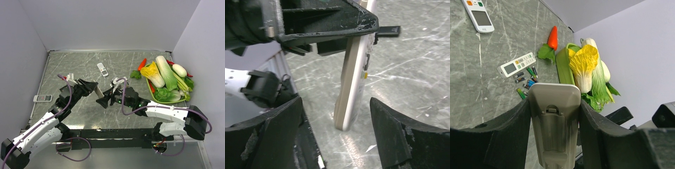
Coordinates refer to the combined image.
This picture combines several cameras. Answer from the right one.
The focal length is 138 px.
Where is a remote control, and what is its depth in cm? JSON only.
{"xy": [554, 123], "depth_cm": 13.3}
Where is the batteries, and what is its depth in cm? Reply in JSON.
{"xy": [525, 83], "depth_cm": 44.0}
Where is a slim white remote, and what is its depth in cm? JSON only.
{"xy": [517, 65], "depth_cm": 40.2}
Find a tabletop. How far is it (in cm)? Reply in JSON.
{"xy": [471, 77], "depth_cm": 30.4}
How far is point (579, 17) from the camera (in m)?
0.81
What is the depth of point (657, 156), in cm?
3.5
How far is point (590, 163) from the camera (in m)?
0.09
